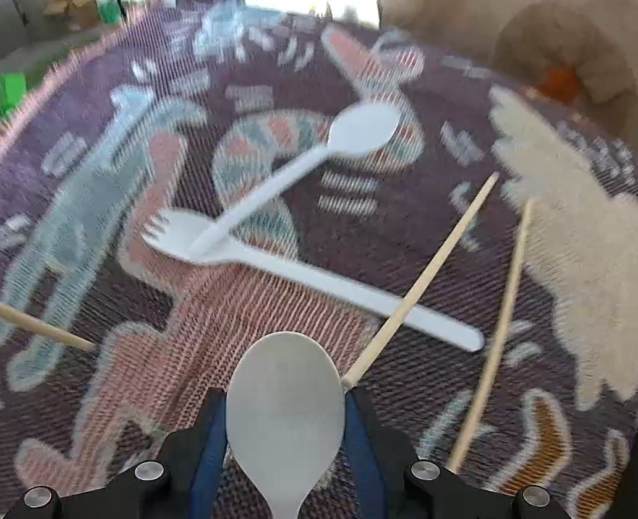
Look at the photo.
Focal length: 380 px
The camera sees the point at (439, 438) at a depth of 6.1 in.
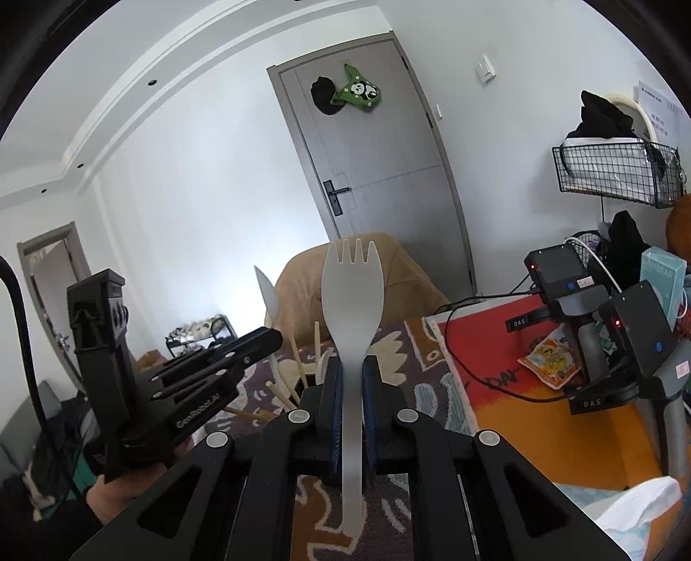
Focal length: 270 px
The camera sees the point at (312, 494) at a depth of 9.8 in.
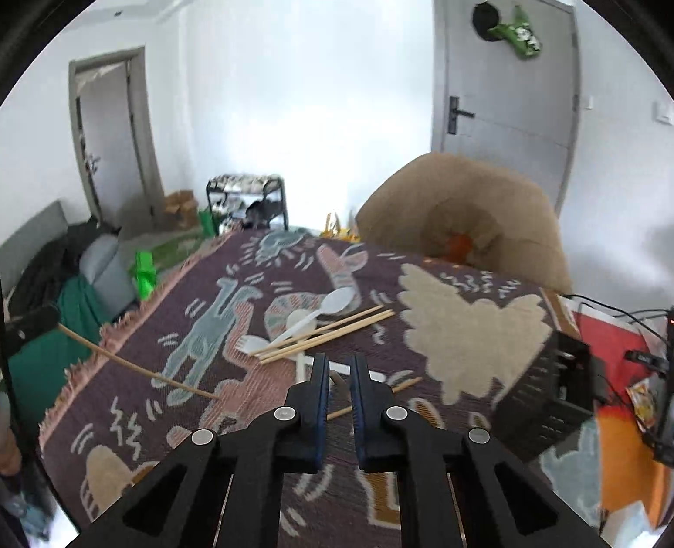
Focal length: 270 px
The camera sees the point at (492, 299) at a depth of 15.0 in.
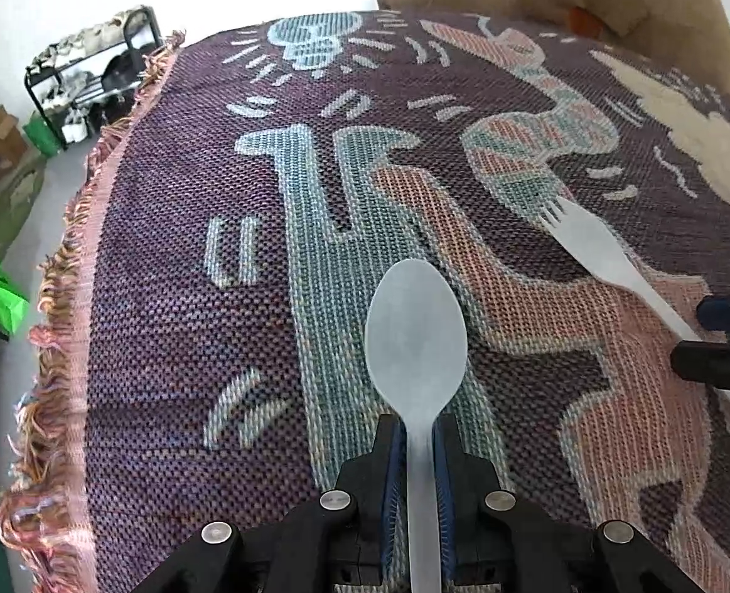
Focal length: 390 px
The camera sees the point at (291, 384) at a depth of 5.4 in.
